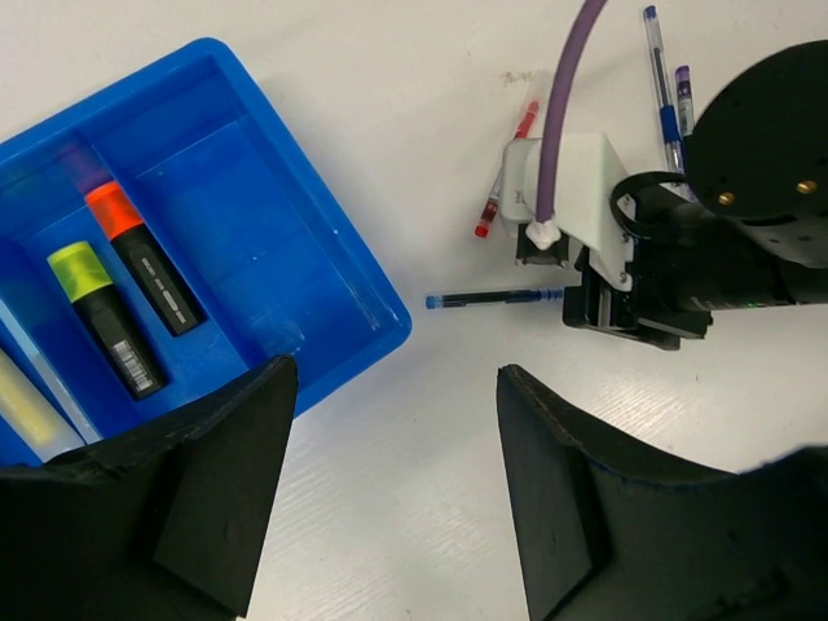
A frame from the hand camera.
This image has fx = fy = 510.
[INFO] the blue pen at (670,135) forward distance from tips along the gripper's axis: 28.7 cm.
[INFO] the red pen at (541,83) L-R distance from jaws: Right by 10.3 cm.
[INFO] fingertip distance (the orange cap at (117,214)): 25.9 cm.
